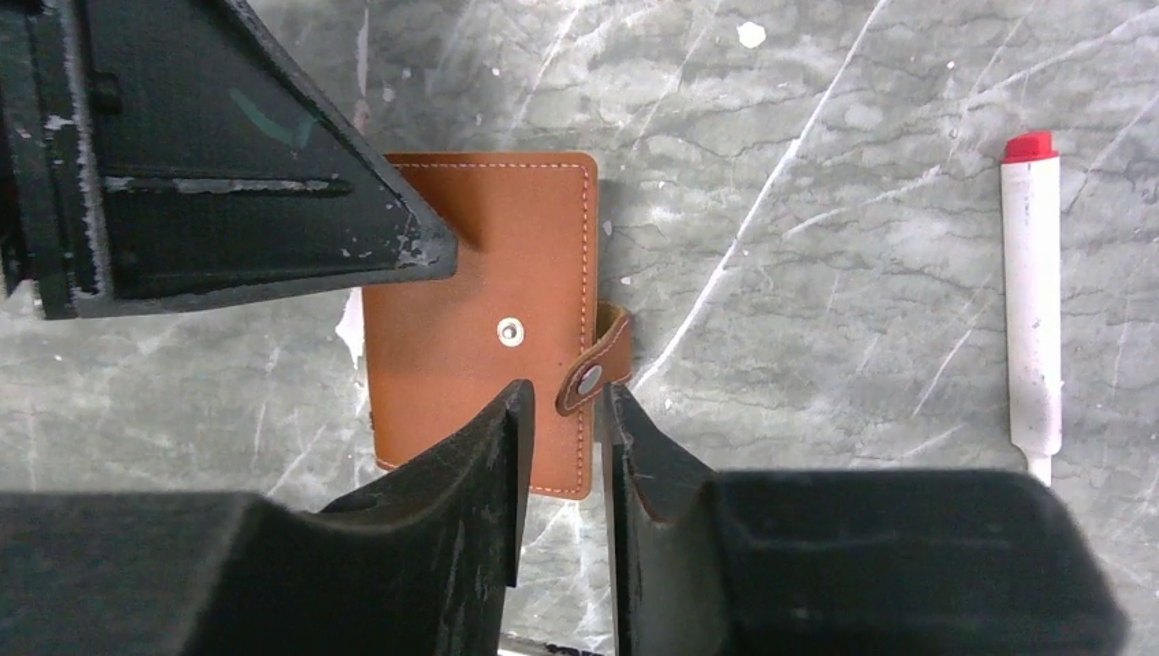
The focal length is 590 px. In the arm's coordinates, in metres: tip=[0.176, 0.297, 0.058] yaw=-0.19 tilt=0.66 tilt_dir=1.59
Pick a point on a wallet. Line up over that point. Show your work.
Wallet: pixel (500, 324)
Going straight down, the gripper lands at: (577, 382)
Gap right in the image ≈ -0.027 m
Gap up in the image ≈ 0.011 m
Image right, in the arm's axes = (cos(yaw), sin(yaw)) = (cos(-0.19), sin(-0.19)) = (0.982, -0.189)
Image up, in the arm's axes = (-sin(yaw), cos(yaw)) = (0.189, 0.982)
Move = gap right × image right + gap up × image up = -0.027 × (0.982, -0.189) + 0.011 × (0.189, 0.982) = (-0.024, 0.016) m
Target = tip + move = (0.176, 0.297) + (-0.024, 0.016) = (0.152, 0.313) m
Distance to move = √((-0.024)² + 0.016²) = 0.029 m
Lined up to begin with (within 0.02 m)? 0.029 ≥ 0.02, so no
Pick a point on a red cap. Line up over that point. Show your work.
Red cap: pixel (1028, 149)
Going straight down, the gripper lands at: (577, 382)
Gap right in the image ≈ 0.119 m
Gap up in the image ≈ 0.061 m
Image right, in the arm's axes = (cos(yaw), sin(yaw)) = (cos(-0.19), sin(-0.19)) = (0.982, -0.189)
Image up, in the arm's axes = (-sin(yaw), cos(yaw)) = (0.189, 0.982)
Move = gap right × image right + gap up × image up = 0.119 × (0.982, -0.189) + 0.061 × (0.189, 0.982) = (0.128, 0.037) m
Target = tip + move = (0.176, 0.297) + (0.128, 0.037) = (0.304, 0.334) m
Distance to move = √(0.128² + 0.037²) = 0.133 m
Lined up to begin with (within 0.02 m)? 0.133 ≥ 0.02, so no
